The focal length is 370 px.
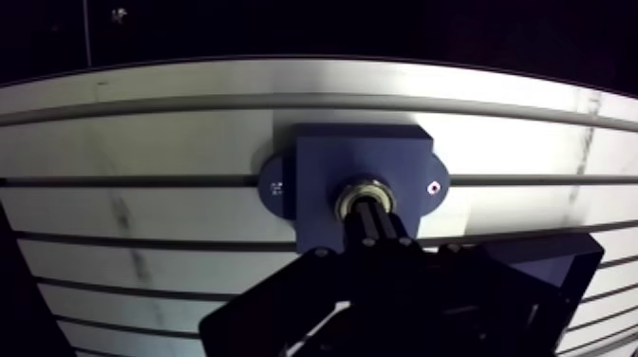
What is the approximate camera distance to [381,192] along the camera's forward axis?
0.624 feet

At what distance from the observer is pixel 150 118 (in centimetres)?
20.2

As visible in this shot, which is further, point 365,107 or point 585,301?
point 585,301

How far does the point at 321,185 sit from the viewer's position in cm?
19.8

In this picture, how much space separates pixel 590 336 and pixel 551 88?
369mm

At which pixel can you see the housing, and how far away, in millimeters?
(323,161), 192 millimeters

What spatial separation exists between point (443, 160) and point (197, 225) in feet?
0.545

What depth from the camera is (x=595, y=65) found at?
200 millimetres

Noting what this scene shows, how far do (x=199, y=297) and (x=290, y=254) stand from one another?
86 millimetres

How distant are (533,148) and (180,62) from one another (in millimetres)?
235

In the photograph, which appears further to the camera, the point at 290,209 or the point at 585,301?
the point at 585,301

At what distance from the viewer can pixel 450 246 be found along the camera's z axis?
131mm

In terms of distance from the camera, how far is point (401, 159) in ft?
0.634

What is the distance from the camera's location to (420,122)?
0.688 feet

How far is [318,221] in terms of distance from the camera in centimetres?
20.8

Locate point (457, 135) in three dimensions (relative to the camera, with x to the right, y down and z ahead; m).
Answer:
(0.095, -0.029, 0.213)

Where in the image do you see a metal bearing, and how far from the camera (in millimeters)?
(367, 192), 190 millimeters

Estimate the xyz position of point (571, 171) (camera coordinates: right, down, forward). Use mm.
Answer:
(206, -8, 227)
